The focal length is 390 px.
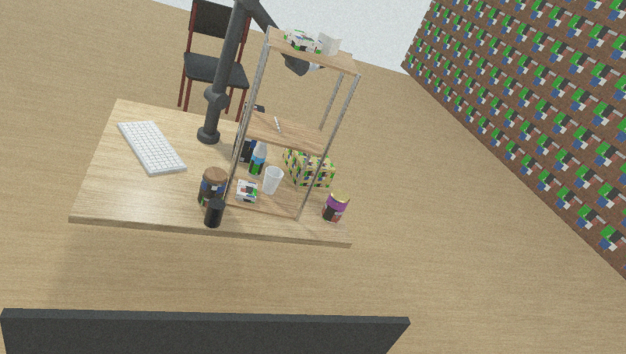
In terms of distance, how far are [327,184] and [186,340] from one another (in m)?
0.844

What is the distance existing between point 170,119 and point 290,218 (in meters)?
0.666

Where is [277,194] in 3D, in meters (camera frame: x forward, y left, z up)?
(1.410, 0.129, -0.062)

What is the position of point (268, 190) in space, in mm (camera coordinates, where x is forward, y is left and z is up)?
(1375, 158, -47)

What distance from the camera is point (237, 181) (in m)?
1.388

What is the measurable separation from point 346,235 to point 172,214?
22.95 inches

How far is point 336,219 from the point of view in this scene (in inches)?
54.52

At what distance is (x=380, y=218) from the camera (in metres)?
2.856

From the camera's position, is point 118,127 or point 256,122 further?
point 118,127

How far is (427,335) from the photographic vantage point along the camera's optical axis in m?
2.124

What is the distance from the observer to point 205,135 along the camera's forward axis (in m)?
1.506

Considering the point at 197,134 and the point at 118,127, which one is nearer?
the point at 118,127

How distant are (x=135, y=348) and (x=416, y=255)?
6.982 feet

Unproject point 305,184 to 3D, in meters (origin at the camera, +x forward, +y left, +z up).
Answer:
(1.513, 0.029, -0.028)

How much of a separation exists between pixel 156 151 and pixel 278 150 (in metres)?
0.502

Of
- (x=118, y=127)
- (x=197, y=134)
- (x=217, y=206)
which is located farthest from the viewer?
(x=197, y=134)

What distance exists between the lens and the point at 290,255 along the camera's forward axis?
2.257 meters

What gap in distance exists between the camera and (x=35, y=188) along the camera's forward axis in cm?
203.3

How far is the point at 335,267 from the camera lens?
230.7 cm

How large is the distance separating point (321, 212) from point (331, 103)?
15.41 inches

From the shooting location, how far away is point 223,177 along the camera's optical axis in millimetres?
1205

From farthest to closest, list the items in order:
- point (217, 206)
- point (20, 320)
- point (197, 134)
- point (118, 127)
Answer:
point (197, 134) > point (118, 127) > point (217, 206) > point (20, 320)
